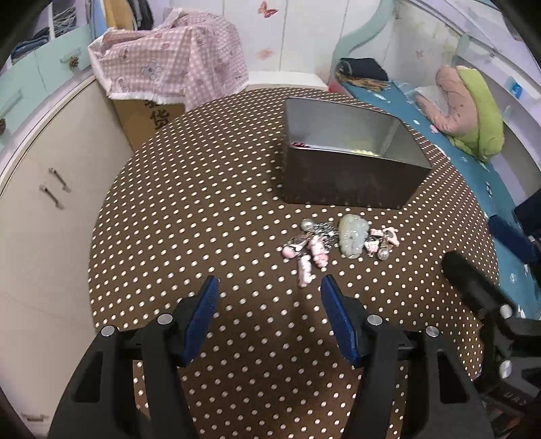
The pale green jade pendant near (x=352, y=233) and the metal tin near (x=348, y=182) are 0.047 m apart.
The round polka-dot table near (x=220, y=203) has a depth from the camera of 0.204 m.
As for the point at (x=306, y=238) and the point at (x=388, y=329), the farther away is the point at (x=306, y=238).
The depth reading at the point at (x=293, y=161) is 0.158 m.
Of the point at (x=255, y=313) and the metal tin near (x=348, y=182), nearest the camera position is the point at (x=255, y=313).
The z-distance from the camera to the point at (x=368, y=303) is 0.159 m.
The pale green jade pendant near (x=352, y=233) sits 0.184 m from the camera.
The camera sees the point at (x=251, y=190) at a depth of 0.213 m.
